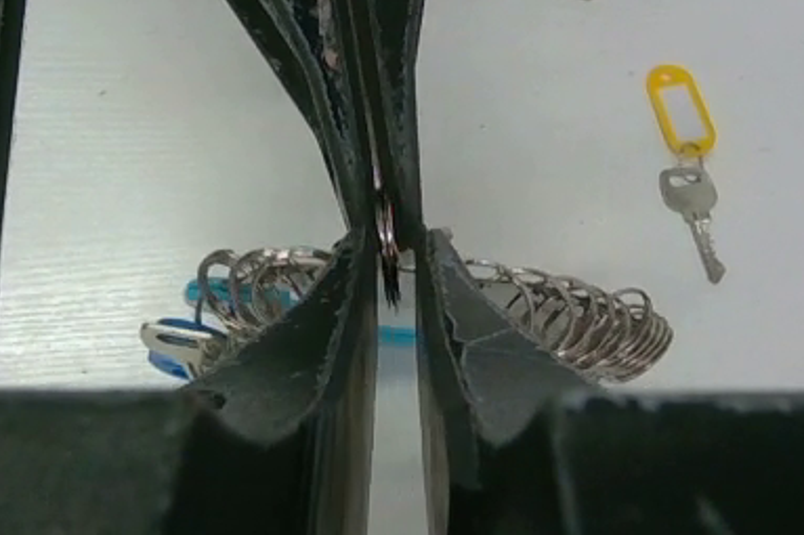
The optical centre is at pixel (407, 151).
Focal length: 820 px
- Assuming camera axes x right, y up, z backward, what's the position vector of the yellow tag with respect to the gripper fingertips, in millimeters?
= (126, 42, -229)
